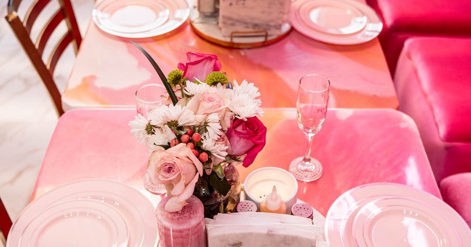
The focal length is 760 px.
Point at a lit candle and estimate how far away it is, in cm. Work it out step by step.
Pixel: (266, 184)
Endpoints: (244, 182), (297, 189)
Size in the image = sqrt((297 - 244)^2 + (189 - 182)^2) = 53 px
True size ≈ 9.7 cm
Distance = focal length * true size / size in the image = 760 * 9.7 / 53 = 139.1 cm
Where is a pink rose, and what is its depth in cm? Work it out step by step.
Pixel: (175, 173)
Endpoints: (171, 147), (181, 209)
Size in the image = sqrt((181 - 171)^2 + (209 - 147)^2) = 63 px
True size ≈ 9.1 cm
Distance = focal length * true size / size in the image = 760 * 9.1 / 63 = 109.8 cm
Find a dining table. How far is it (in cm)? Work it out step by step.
Pixel: (332, 146)
Endpoints: (46, 152), (423, 152)
Size in the image = 423 - 46 = 377 px
True size ≈ 77.4 cm
Distance = focal length * true size / size in the image = 760 * 77.4 / 377 = 156.0 cm
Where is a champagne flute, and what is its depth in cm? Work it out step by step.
Pixel: (143, 107)
Endpoints: (148, 84), (153, 192)
Size in the image = sqrt((153 - 148)^2 + (192 - 84)^2) = 108 px
True size ≈ 20.0 cm
Distance = focal length * true size / size in the image = 760 * 20.0 / 108 = 140.7 cm
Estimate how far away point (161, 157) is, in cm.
110.7
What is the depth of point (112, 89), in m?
1.74
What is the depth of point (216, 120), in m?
1.13
